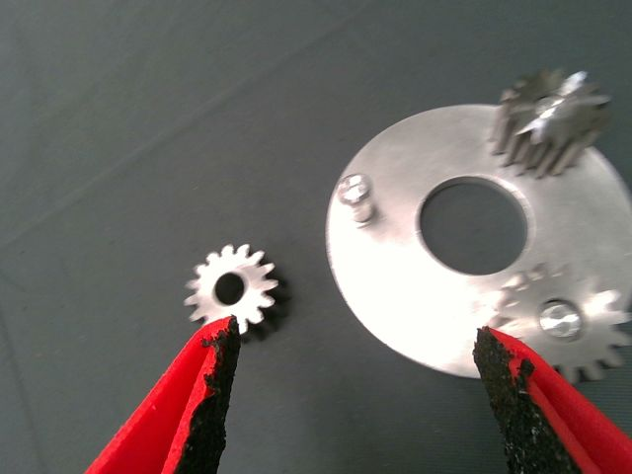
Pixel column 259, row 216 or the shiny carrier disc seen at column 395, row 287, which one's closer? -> the shiny carrier disc seen at column 395, row 287
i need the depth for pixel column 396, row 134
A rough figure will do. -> about 20cm
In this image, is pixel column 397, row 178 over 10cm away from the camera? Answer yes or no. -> yes
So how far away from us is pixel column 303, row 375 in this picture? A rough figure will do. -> about 17cm
